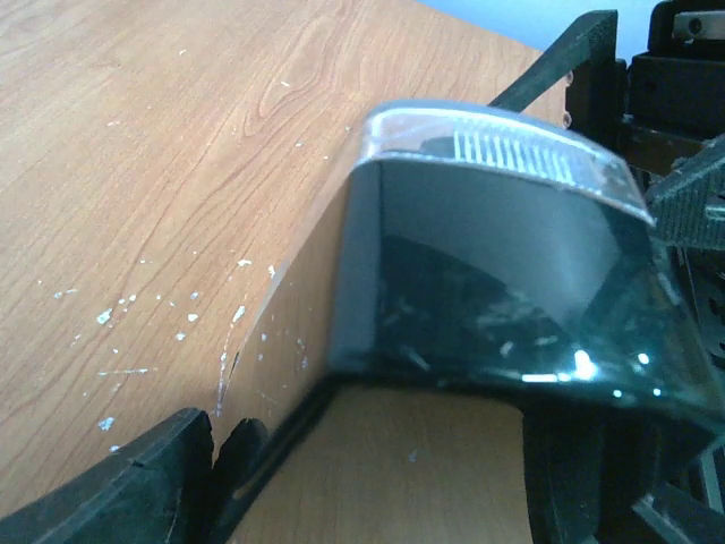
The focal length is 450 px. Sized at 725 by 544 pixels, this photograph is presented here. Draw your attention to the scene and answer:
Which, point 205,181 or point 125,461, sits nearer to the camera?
point 125,461

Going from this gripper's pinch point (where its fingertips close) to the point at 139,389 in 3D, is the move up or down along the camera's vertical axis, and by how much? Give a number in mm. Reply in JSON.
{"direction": "down", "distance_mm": 21}

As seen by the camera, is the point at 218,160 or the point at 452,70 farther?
the point at 452,70

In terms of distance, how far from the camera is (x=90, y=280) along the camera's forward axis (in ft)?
0.78

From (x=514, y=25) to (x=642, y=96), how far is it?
1.367ft

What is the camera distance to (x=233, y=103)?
13.54 inches

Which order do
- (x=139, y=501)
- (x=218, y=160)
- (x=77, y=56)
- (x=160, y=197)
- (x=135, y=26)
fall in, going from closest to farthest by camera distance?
1. (x=139, y=501)
2. (x=160, y=197)
3. (x=218, y=160)
4. (x=77, y=56)
5. (x=135, y=26)

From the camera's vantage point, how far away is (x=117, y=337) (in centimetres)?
22.5

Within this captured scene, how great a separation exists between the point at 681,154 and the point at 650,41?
0.05 meters

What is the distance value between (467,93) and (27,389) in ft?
1.36

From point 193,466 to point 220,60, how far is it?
0.37 m

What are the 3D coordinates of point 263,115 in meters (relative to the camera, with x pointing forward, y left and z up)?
(0.345, 0.074, 0.123)

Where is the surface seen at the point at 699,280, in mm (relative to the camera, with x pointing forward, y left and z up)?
(335, -260, -5)

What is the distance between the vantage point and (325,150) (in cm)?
33.9

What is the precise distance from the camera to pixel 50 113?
0.30 m

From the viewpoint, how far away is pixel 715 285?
0.33m

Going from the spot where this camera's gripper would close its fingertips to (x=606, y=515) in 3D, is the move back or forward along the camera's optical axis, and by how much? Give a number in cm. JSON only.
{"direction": "back", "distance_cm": 3.4}

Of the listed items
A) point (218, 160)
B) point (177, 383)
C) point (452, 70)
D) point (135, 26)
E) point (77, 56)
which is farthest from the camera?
point (452, 70)

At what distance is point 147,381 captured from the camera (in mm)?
217

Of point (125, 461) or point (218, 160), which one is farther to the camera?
point (218, 160)

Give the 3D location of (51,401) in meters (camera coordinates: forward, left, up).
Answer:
(0.202, 0.142, -0.059)

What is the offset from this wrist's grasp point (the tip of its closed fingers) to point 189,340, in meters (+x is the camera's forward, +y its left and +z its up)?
(0.138, 0.090, -0.001)

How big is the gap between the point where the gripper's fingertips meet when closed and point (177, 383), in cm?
15.6

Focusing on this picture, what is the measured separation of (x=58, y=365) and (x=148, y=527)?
18.2 centimetres

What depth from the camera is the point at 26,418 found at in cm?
19.6

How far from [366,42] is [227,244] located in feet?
0.94

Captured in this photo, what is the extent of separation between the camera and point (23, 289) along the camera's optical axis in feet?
0.75
